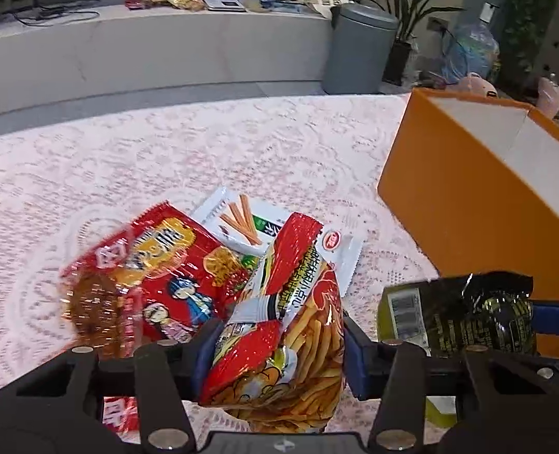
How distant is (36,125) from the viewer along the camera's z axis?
3.661ft

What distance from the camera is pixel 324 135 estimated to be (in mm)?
449

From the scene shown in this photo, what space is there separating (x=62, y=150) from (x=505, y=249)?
418 millimetres

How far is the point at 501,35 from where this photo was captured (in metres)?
2.050

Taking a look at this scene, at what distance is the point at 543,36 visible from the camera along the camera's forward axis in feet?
6.105

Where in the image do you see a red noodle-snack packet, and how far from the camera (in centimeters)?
(158,272), 23.7 centimeters

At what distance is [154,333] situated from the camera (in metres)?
0.210

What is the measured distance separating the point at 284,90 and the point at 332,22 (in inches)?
13.89

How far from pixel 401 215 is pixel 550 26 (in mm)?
2566

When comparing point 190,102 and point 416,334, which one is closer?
point 416,334

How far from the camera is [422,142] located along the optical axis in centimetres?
30.7

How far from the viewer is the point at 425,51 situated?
2.027 metres

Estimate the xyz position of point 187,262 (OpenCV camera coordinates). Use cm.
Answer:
(-6.0, 2.3, 24.5)

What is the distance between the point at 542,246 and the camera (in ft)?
0.694

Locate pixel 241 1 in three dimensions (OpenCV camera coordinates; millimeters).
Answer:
(-155, -908, 1366)

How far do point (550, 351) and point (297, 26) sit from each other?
148.9cm

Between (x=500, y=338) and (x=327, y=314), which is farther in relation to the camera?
(x=500, y=338)

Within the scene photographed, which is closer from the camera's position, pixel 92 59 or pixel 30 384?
pixel 30 384
